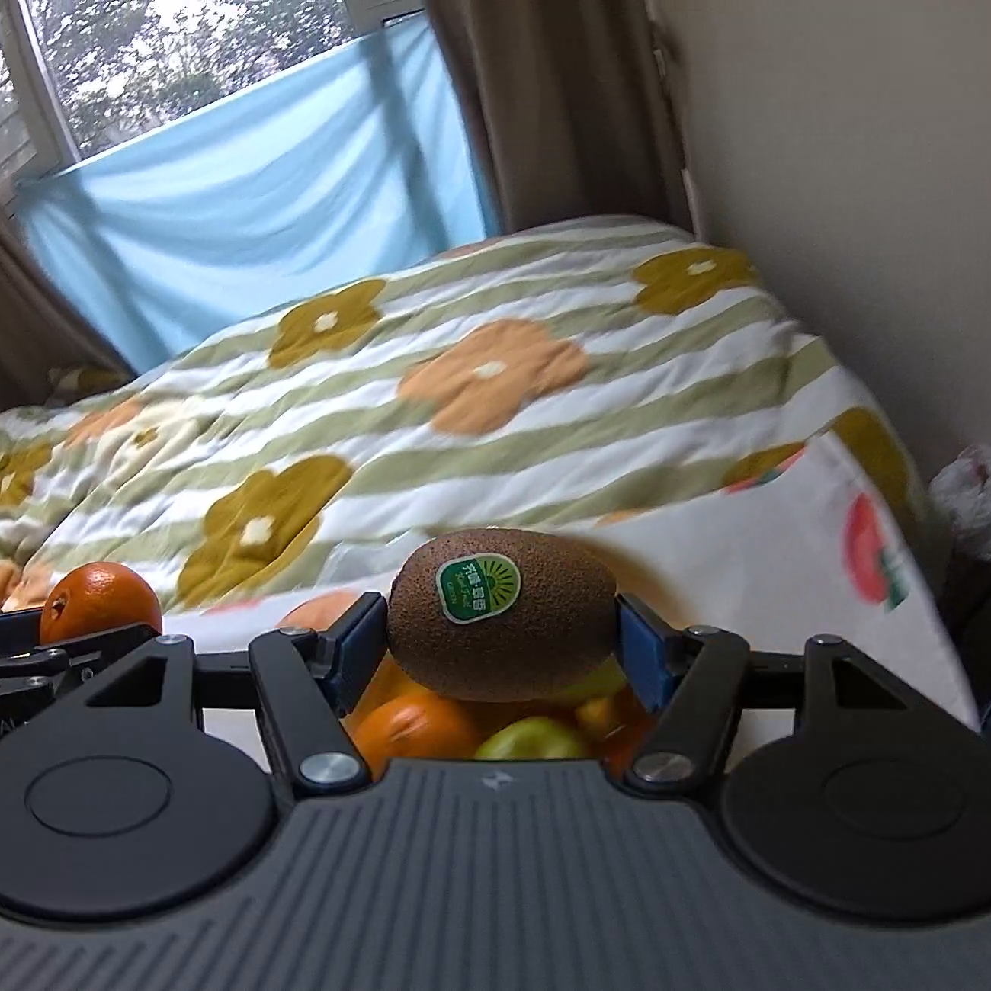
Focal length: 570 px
> Can you estimate how wide the kiwi at pixel (493,614) actually is in cm? Round it.
around 5 cm
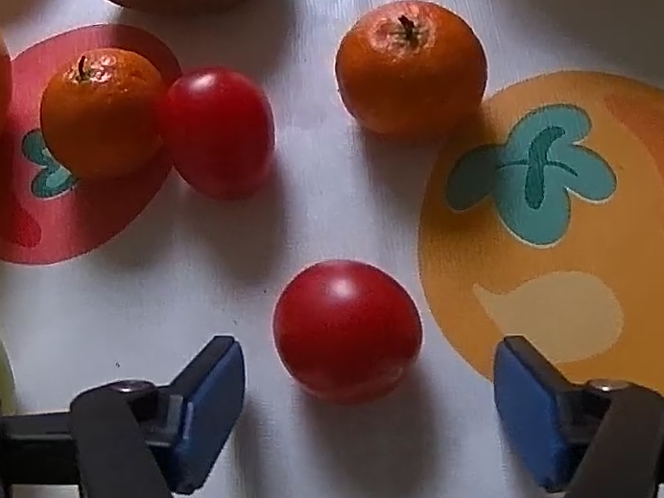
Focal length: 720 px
> Can you estimate how wide the cherry tomato at pixel (345,322) actually is in cm? Round it.
around 3 cm
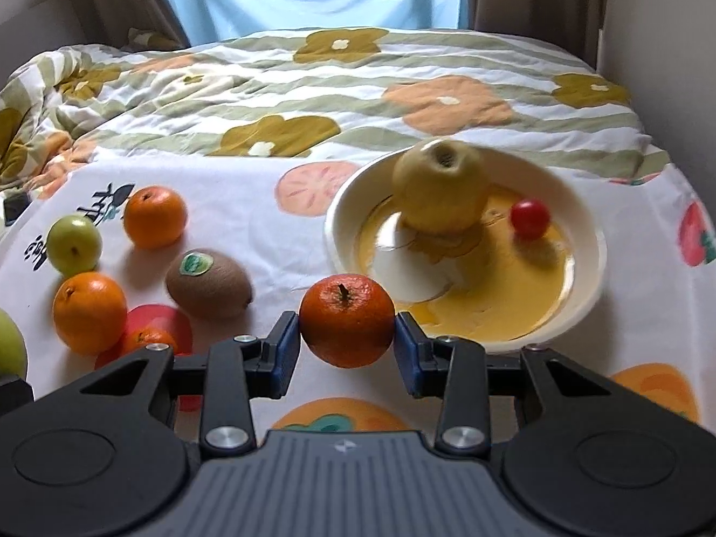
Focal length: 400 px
> Can you estimate how wide the pear at pixel (441,187) actually is in cm? Round it.
around 7 cm
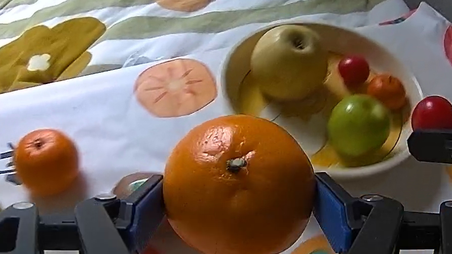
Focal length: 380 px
> Can you estimate how wide the green apple at pixel (360,119) actually is in cm? Round it.
around 5 cm
